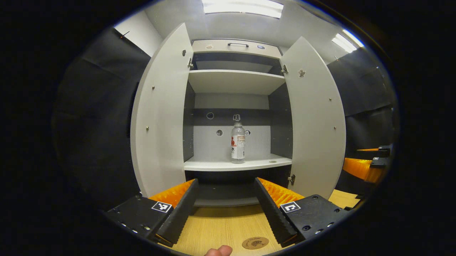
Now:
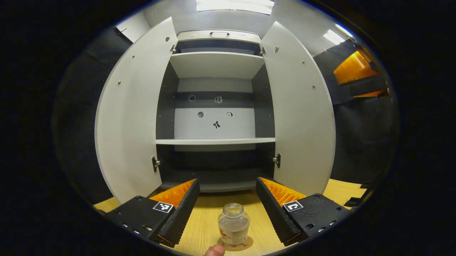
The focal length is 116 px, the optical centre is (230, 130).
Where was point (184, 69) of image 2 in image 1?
[200, 84]
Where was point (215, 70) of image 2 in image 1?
[233, 87]
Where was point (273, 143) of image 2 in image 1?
[290, 166]
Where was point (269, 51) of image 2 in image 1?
[292, 71]
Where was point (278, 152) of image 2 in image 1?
[293, 173]
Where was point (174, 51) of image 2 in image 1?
[191, 66]
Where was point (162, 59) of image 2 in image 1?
[181, 76]
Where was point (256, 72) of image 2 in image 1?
[275, 88]
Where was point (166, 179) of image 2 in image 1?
hidden
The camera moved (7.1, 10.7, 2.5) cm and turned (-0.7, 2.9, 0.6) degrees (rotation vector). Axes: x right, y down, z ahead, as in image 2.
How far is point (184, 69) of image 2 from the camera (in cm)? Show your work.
Same point in image 1: (200, 84)
Lens distortion: too large to triangulate
Depth by eye ≈ 50.7 cm
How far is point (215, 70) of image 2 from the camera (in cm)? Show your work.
Same point in image 1: (233, 87)
Lens distortion: too large to triangulate
Depth by eye ≈ 56.4 cm
